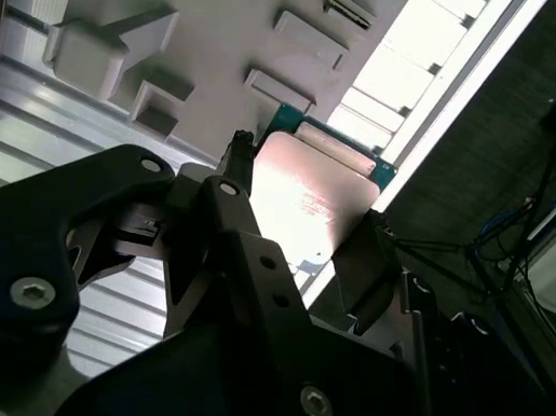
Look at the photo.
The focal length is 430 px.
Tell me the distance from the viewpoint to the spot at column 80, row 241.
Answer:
Its depth is about 8.7 cm.
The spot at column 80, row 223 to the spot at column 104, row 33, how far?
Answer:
Looks like 16.1 cm.
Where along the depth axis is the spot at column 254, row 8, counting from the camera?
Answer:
It's 32.1 cm away.
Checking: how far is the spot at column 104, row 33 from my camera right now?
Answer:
Around 20.9 cm.
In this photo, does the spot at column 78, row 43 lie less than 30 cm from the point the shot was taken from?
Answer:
yes
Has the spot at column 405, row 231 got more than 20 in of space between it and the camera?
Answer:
yes
